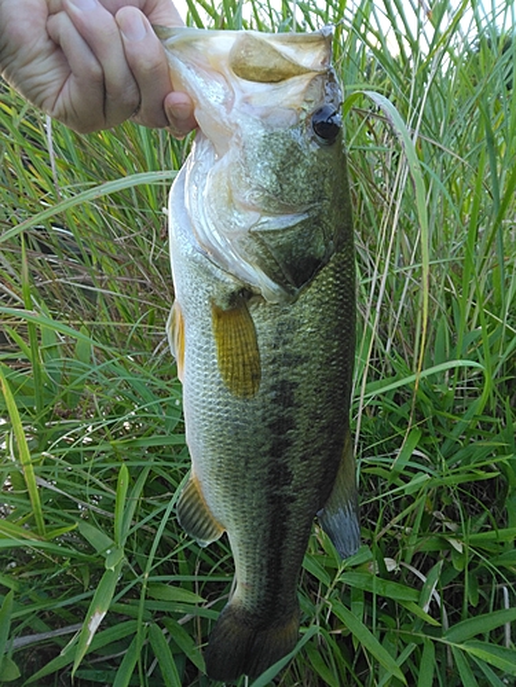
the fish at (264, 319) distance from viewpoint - 51.1 centimetres
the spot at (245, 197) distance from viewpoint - 50.8 centimetres
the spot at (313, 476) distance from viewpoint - 52.9 centimetres
